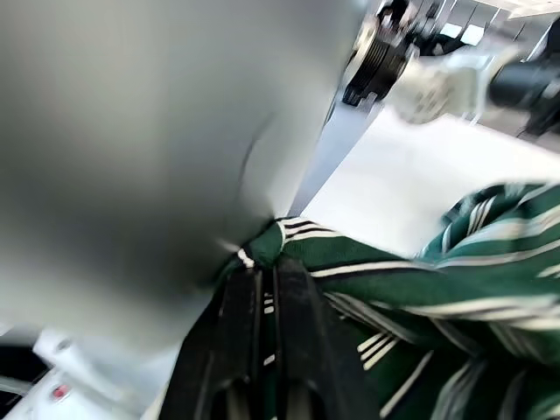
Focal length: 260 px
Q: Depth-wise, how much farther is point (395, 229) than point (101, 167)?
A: 18.4cm
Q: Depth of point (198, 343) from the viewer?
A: 6.1cm
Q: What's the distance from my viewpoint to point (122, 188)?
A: 6.8cm
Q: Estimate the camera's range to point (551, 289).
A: 9.8cm
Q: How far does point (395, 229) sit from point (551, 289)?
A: 14.7cm
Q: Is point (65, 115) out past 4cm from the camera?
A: yes
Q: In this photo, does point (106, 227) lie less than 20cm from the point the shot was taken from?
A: yes
